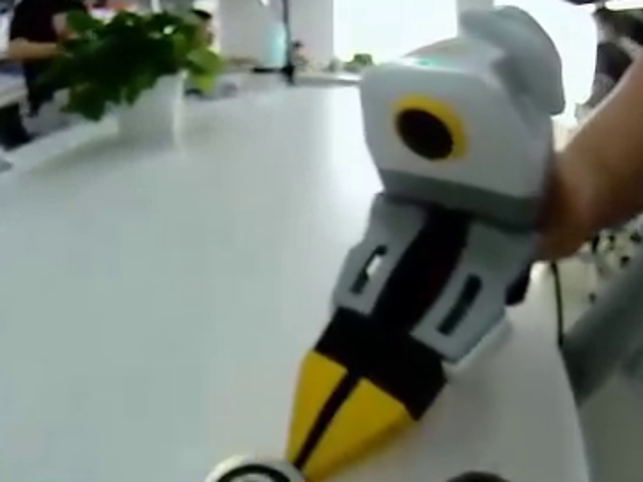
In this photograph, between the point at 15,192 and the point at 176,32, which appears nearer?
the point at 15,192

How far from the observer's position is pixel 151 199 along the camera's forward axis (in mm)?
393

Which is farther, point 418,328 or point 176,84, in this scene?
point 176,84

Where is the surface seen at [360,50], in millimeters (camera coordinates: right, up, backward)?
(607, 2511, -4513)

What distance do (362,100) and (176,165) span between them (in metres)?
0.43

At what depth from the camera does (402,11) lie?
13.822 feet

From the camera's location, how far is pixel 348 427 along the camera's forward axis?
0.398ft

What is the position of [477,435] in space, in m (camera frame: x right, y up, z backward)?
(0.081, -0.088, -0.156)

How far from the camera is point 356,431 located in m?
0.12

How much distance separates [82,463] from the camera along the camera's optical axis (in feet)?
0.39

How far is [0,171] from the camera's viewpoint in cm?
62.3

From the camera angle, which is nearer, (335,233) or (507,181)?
(507,181)

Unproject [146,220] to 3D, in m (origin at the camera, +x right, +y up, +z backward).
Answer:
(-0.169, 0.025, -0.341)

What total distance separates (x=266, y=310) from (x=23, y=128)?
246.6 cm

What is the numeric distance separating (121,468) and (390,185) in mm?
171

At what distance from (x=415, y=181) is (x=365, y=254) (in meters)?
0.04

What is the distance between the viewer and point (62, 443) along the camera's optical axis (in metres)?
0.12

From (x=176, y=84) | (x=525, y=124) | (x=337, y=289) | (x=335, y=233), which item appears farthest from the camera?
(x=176, y=84)

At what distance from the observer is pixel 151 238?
308 mm

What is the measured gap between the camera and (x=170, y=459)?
13.0cm

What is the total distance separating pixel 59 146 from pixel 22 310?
2.470ft

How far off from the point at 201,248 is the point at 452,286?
21.3 cm

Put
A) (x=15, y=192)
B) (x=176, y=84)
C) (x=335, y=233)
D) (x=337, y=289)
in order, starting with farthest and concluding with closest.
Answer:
(x=176, y=84) > (x=15, y=192) > (x=335, y=233) > (x=337, y=289)
